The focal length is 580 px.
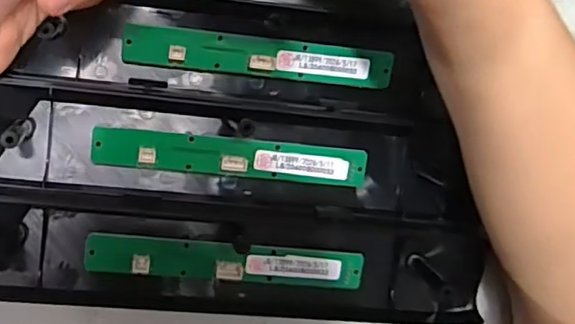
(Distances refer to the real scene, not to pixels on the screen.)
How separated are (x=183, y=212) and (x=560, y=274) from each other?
0.551ft

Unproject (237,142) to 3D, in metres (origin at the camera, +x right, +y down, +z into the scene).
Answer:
(-0.026, -0.010, 0.288)

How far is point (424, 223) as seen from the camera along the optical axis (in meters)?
0.322

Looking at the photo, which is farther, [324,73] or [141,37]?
[324,73]

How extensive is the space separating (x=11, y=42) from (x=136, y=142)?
0.081m

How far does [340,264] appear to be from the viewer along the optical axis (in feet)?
0.998

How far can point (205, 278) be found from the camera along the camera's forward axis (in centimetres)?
28.4

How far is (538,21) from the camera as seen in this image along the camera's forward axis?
0.690 feet

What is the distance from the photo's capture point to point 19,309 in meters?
0.268

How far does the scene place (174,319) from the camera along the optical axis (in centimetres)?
29.0

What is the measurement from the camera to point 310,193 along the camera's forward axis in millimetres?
311

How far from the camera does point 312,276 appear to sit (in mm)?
301

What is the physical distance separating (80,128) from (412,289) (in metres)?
0.192

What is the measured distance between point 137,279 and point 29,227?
0.190 ft

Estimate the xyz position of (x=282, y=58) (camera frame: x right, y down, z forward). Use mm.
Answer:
(-4, -53, 296)

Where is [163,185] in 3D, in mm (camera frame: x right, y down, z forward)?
(-62, 12, 283)

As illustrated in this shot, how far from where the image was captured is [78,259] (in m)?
0.270

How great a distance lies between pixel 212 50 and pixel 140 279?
0.389 feet

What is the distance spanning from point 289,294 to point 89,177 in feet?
0.384
